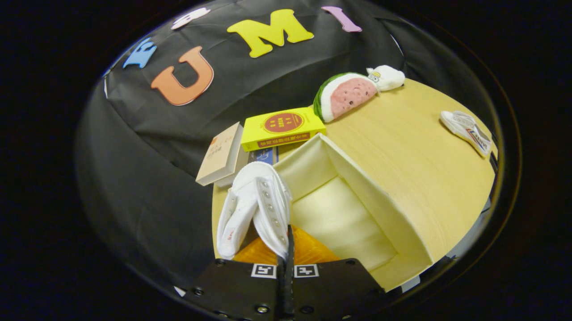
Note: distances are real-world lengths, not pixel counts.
**I'm wondering how far the spot at x=219, y=119 is from the spot at x=402, y=162.**
approximately 733 mm

**How far back from the lens is the spot at x=402, y=162?**
approximately 273 mm

**How far is the spot at x=199, y=247 from me, looking through this camera?**
approximately 496 mm

